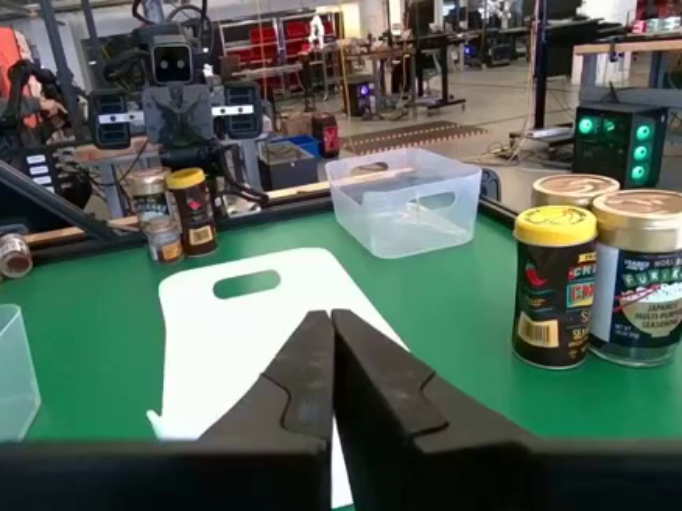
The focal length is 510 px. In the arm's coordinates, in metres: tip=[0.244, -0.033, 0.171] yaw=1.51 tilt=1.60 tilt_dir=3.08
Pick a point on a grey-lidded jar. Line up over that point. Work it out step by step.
Grey-lidded jar: at (642, 276)
Spot straight below the gripper: below the picture
Error right in the picture ≈ 0.216 m
Error up in the picture ≈ 0.201 m
Picture right, in the arm's axes = (cos(yaw), sin(yaw)) = (cos(1.51), sin(1.51)) = (0.061, 0.998)
Picture up, in the arm's axes = (-sin(yaw), cos(yaw)) = (-0.998, 0.061)
Move = error right × picture right + error up × picture up = 0.216 × (0.061, 0.998) + 0.201 × (-0.998, 0.061) = (-0.187, 0.228) m
Target = tip + move = (0.244, -0.033) + (-0.187, 0.228) = (0.057, 0.195) m
Distance to move = √((-0.187)² + 0.228²) = 0.295 m
Lined up already (within 0.02 m)? 0.295 ≥ 0.02, so no
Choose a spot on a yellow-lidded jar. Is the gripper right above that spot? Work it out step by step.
Yellow-lidded jar: at (555, 284)
Spot straight below the gripper: below the picture
Error right in the picture ≈ 0.168 m
Error up in the picture ≈ 0.215 m
Picture right, in the arm's axes = (cos(yaw), sin(yaw)) = (cos(1.51), sin(1.51)) = (0.061, 0.998)
Picture up, in the arm's axes = (-sin(yaw), cos(yaw)) = (-0.998, 0.061)
Move = error right × picture right + error up × picture up = 0.168 × (0.061, 0.998) + 0.215 × (-0.998, 0.061) = (-0.204, 0.181) m
Target = tip + move = (0.244, -0.033) + (-0.204, 0.181) = (0.040, 0.148) m
Distance to move = √((-0.204)² + 0.181²) = 0.273 m
Lined up (within 0.02 m)? 0.273 ≥ 0.02, so no
